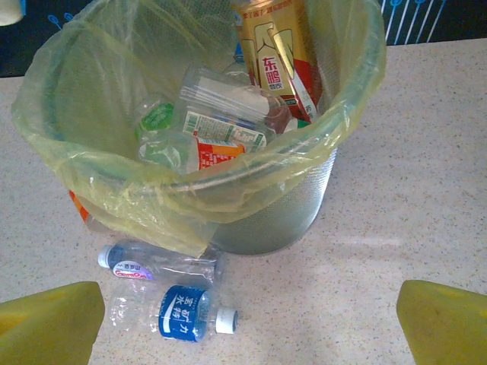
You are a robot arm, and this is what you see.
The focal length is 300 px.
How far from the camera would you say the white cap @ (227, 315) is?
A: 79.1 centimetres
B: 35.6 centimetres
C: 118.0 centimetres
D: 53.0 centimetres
B
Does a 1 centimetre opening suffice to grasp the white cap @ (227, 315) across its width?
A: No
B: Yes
A
